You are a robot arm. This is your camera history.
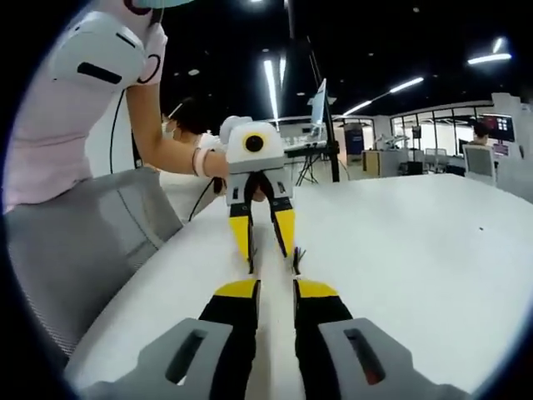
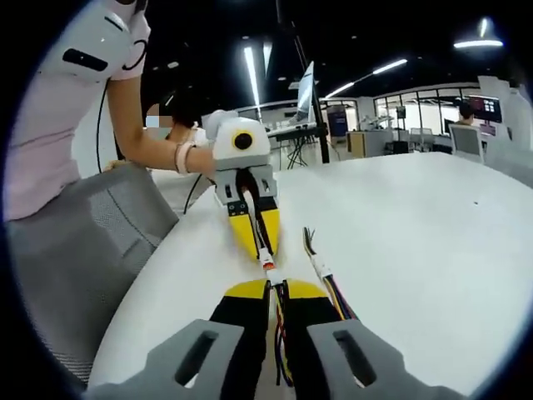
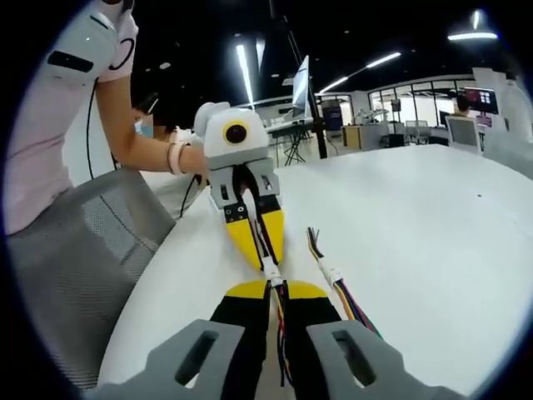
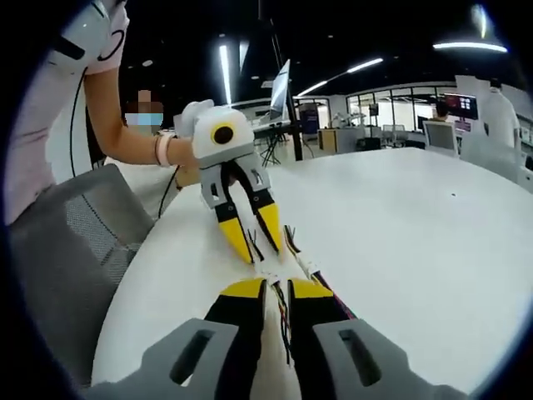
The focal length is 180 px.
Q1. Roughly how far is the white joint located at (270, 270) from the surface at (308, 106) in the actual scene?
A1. It's about 5959 millimeters.

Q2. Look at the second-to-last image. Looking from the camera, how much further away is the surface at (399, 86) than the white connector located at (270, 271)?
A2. 3539 millimeters, approximately.

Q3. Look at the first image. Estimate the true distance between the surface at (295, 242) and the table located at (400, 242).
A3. That's roughly 159 millimeters.

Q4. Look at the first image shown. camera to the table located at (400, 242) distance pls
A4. I'd say 199 millimeters.

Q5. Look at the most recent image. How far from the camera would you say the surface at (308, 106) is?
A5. 5044 millimeters.

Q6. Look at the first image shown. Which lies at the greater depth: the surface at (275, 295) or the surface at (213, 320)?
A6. Farther: the surface at (275, 295)

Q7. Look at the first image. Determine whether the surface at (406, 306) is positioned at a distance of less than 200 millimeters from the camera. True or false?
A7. true

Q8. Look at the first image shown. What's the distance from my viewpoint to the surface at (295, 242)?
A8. Roughly 256 millimeters.

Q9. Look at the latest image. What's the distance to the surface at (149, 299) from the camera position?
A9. Roughly 135 millimeters from the viewpoint.

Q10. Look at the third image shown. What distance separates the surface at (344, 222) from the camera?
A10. Approximately 223 millimeters.

